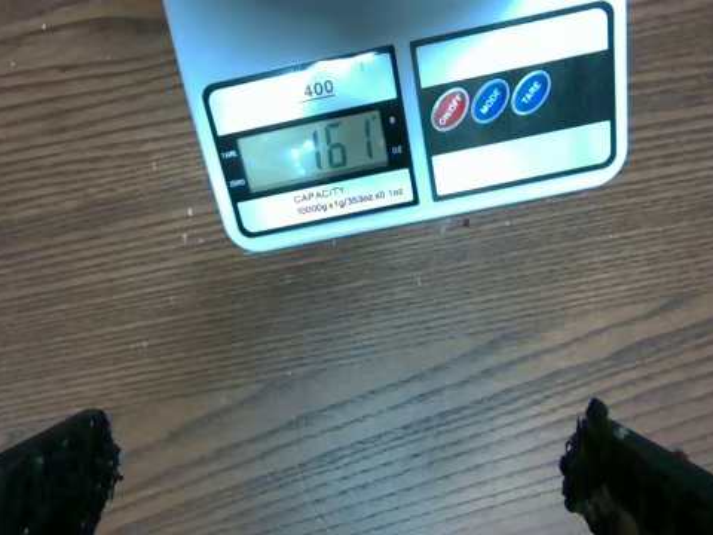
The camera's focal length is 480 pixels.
### Estimate how far from the lens point (630, 110) is.
About 7.4 in

### Measure the straight-line distance from point (241, 92) to point (320, 501).
About 7.1 in

### Does point (110, 83) or point (320, 501) sit farther from the camera?
Point (320, 501)

### How far away does point (241, 92) sit from the point where this was shot?
About 6.6 in

### how far point (110, 83) from point (271, 247)
About 3.5 in

### please estimate depth for point (430, 198)
About 7.1 in

### what's the real distance point (6, 222) to point (630, 110)
About 10.1 in

### What distance separates point (271, 247) from the camera?
About 7.3 in

